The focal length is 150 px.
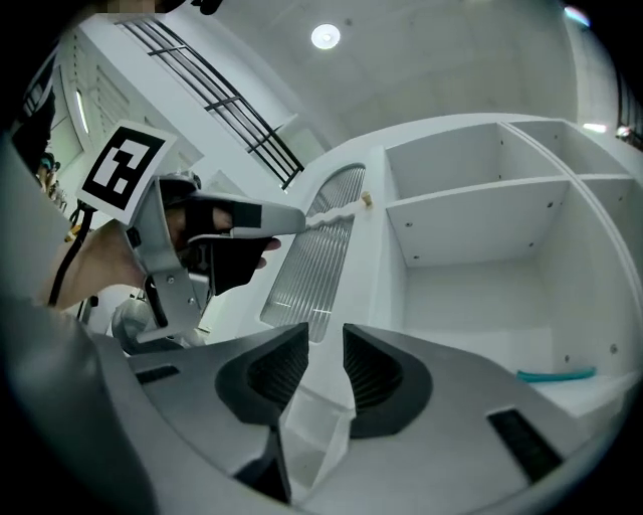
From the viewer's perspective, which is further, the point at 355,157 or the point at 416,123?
the point at 416,123

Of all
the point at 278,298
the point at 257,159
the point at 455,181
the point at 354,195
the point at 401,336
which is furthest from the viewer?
the point at 257,159

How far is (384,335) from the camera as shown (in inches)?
3.37

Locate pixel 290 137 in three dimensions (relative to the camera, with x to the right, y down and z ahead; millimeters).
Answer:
(-811, -2964, 3286)

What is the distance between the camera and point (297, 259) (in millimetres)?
344

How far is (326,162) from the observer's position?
1.826 metres

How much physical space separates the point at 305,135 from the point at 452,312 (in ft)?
14.067

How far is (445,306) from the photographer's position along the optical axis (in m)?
0.305

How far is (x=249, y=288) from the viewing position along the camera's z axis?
1010mm

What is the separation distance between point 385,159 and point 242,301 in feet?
3.711

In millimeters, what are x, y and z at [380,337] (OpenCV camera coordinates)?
(35, 51, 82)

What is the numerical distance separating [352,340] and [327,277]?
6.60 inches

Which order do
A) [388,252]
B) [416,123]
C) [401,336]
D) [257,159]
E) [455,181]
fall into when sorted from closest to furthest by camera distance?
[401,336]
[388,252]
[455,181]
[416,123]
[257,159]

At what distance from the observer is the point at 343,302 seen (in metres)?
0.206

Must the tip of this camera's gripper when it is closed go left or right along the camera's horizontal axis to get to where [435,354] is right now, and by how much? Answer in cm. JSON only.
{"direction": "right", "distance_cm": 6.2}

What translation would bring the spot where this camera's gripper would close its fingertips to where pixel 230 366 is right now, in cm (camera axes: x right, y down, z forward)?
(-3.3, -0.4, -5.6)

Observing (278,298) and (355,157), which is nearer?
(278,298)

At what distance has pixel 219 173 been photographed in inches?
51.12

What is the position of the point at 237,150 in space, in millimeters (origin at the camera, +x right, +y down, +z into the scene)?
(-980, -1188, 1420)

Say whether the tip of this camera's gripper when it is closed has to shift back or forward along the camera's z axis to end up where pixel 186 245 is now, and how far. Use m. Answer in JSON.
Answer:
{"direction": "back", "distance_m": 0.020}

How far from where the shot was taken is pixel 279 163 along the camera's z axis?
7.170 feet

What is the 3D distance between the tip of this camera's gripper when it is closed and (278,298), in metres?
0.218

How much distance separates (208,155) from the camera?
3.843 ft

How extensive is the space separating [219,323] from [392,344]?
1.369 metres

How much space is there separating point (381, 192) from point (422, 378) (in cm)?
32.0

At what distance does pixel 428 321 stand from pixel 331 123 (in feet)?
15.203

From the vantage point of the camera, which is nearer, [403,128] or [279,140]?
[403,128]
